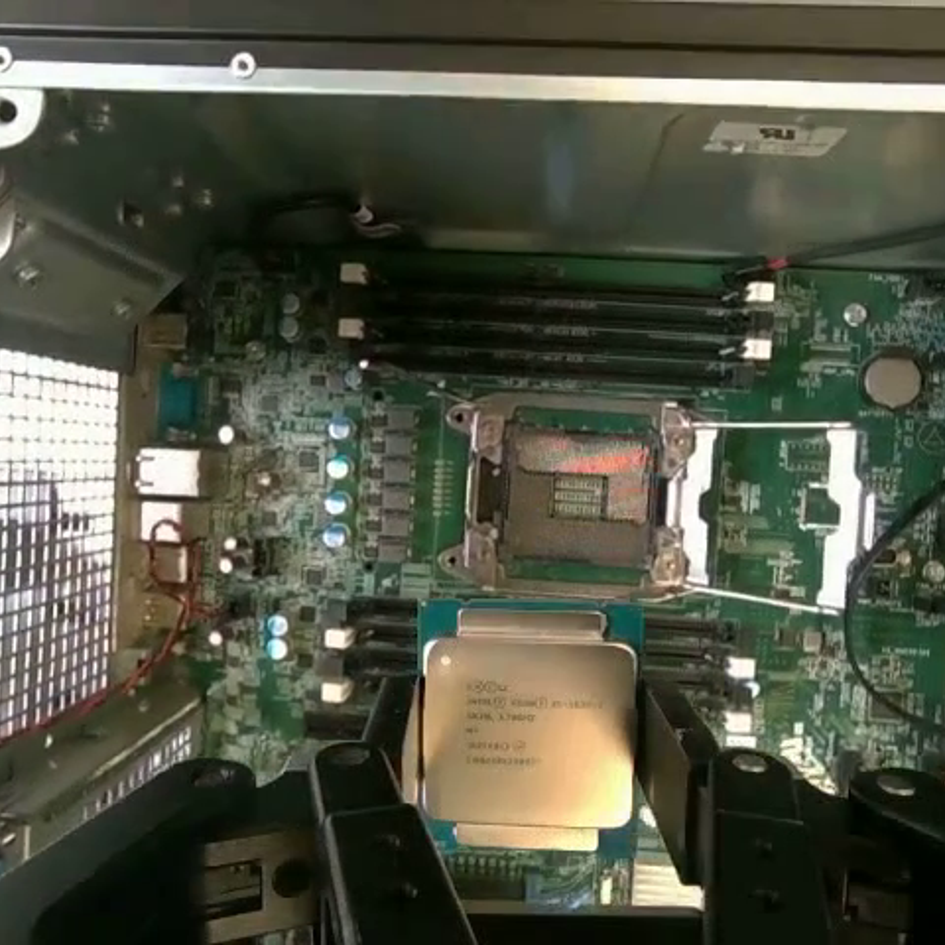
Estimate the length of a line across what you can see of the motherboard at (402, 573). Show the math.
True span ~ 25.0 cm
Edges: (132, 561), (844, 594)
Span in the image = sqrt((844 - 132)**2 + (594 - 561)**2) = 713 px
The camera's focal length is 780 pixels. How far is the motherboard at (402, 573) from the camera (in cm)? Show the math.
Depth = focal length * true span / span in the image = 780 * 25.0 / 713 = 27.3 cm
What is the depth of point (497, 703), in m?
0.14
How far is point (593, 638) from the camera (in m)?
0.14
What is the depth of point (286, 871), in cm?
9.9
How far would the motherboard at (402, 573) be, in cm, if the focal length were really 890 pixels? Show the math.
Depth = focal length * true span / span in the image = 890 * 25.0 / 713 = 31.2 cm
